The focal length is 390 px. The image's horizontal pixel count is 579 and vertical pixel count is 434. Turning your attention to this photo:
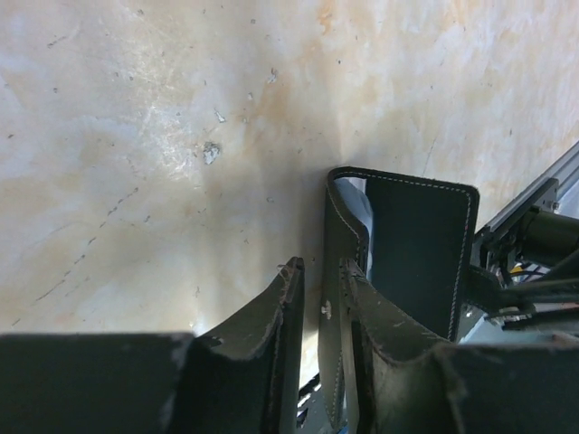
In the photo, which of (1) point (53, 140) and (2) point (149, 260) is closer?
(1) point (53, 140)

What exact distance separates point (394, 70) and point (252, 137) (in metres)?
0.10

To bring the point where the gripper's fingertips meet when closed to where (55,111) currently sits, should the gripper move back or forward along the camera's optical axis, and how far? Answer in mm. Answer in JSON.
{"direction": "back", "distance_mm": 25}

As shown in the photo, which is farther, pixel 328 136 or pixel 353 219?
pixel 328 136

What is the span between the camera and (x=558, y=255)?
15.34 inches

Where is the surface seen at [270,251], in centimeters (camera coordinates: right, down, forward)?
(-0.9, 1.7, 19.8)

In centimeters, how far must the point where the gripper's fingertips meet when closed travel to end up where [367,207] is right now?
4.3

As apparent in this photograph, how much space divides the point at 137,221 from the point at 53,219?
27 millimetres

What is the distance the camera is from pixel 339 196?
7.09 inches

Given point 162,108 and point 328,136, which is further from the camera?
point 328,136

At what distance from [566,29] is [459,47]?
0.739 feet

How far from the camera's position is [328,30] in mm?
182

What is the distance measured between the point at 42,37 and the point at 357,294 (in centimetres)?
11.6

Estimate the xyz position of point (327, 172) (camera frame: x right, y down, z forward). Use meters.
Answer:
(0.020, -0.024, 0.209)

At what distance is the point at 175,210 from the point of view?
0.521 ft

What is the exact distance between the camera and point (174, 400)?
40 mm

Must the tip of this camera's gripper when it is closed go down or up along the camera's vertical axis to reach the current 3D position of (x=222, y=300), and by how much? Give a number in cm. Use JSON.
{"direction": "down", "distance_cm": 2.0}

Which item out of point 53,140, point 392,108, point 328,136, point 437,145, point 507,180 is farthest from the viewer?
point 507,180

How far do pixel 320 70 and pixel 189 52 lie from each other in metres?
0.07

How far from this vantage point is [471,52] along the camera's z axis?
271mm

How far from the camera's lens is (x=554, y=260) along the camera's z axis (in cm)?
39.6

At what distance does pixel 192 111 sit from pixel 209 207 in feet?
0.13

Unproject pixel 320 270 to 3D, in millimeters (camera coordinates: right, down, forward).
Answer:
(19, 31, 228)

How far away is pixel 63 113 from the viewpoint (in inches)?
4.93

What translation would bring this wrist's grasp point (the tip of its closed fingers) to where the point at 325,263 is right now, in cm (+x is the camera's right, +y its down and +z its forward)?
(0.8, 0.6, 6.7)

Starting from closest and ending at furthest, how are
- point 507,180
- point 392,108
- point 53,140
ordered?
point 53,140
point 392,108
point 507,180

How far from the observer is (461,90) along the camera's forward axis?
27.6cm
